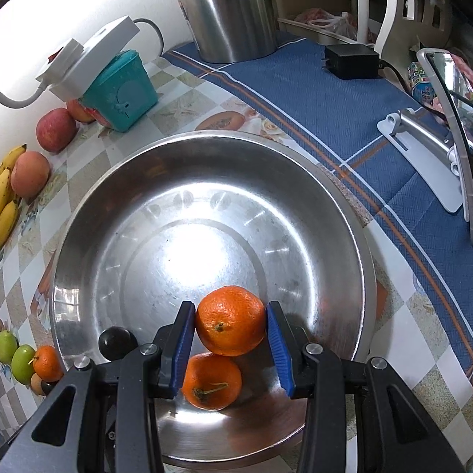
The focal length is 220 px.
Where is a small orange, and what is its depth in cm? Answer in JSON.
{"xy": [230, 321], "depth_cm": 10.5}
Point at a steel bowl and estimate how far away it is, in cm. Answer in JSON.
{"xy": [202, 212], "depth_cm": 16.8}
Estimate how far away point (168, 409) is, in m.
0.130
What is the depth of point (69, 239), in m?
0.157
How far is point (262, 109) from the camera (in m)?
0.188
